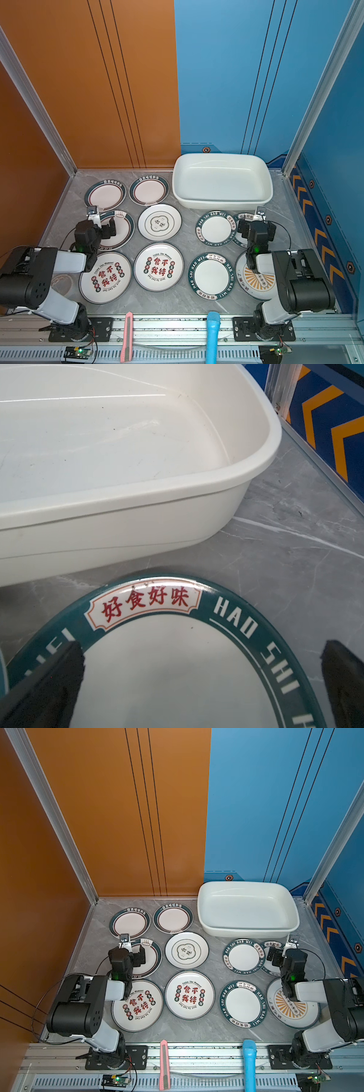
to reach the bin seen at (73, 506) do the jaws go right?
no

You're trying to reach the lettered plate seen at (182, 683). Move left or right?
left

Please tell me if, in the camera image, the end effector must shift up or down to be aimed at the lettered plate seen at (182, 683).
down

Up-down offset from the TCP line to the bin seen at (73, 506), per the wrist camera in inches?
up 1.5in

